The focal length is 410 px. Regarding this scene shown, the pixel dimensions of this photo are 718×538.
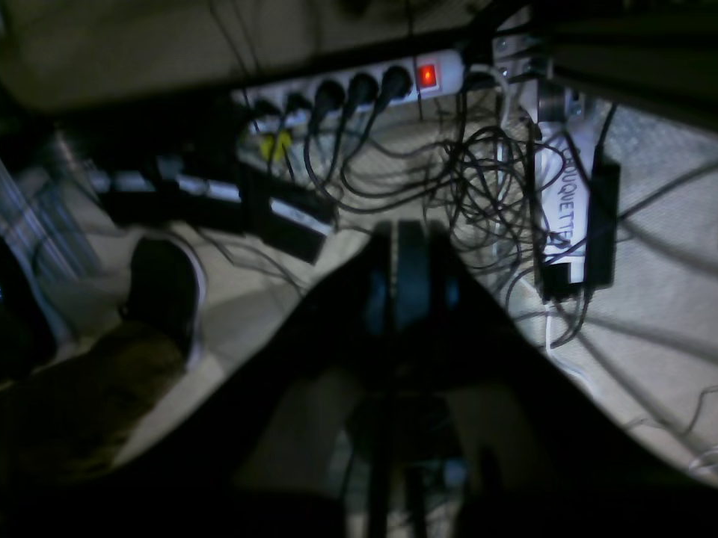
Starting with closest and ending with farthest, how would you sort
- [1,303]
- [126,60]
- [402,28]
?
1. [402,28]
2. [126,60]
3. [1,303]

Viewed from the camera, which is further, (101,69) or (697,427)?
(697,427)

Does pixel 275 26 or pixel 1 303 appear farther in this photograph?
pixel 1 303

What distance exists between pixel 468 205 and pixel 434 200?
52mm

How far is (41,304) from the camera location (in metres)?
0.818

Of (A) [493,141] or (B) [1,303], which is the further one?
(B) [1,303]

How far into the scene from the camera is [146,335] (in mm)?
703

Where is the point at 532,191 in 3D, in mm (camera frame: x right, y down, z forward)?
(255, -114, 569)

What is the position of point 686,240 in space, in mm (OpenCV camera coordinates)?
(539, -48, 607)

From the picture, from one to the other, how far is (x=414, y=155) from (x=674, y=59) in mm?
399

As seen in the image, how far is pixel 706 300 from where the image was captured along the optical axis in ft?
2.139

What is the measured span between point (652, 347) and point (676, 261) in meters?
0.182

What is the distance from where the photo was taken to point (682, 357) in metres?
0.707

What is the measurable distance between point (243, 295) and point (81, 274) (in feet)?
0.941

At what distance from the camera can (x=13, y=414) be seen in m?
0.546

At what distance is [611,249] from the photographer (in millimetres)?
589

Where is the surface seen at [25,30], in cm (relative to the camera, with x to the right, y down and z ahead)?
(-44.7, -32.3, 60.2)

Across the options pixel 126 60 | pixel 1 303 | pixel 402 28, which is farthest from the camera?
pixel 1 303

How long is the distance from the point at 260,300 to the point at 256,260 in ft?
0.274

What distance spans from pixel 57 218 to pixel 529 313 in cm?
81.7

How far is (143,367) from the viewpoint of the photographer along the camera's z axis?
0.667 metres

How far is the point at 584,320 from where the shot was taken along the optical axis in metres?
0.697

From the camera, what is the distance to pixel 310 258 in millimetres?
676
